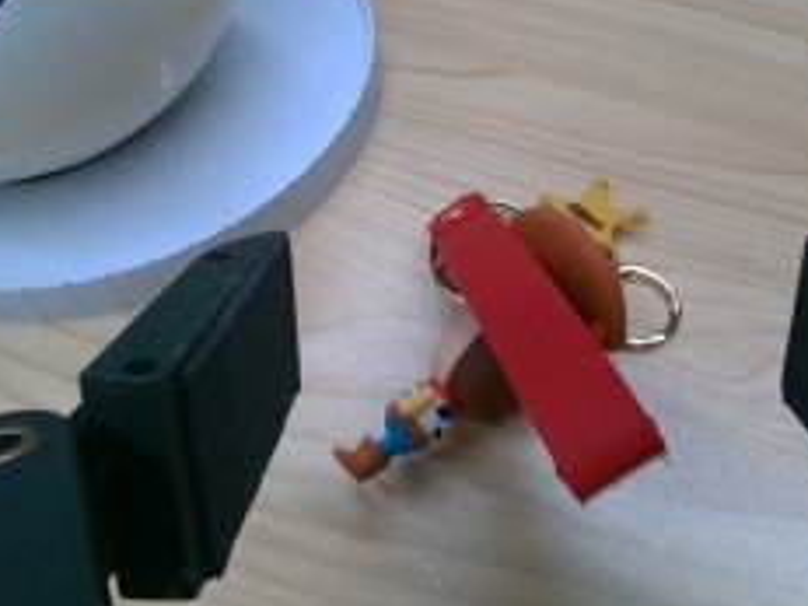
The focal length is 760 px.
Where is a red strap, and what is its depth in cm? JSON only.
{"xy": [592, 425], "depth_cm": 12.0}
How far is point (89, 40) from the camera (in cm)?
15.4
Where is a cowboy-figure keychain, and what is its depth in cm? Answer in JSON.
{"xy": [526, 264], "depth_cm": 14.8}
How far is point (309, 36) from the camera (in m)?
0.237
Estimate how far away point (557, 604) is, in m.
0.156
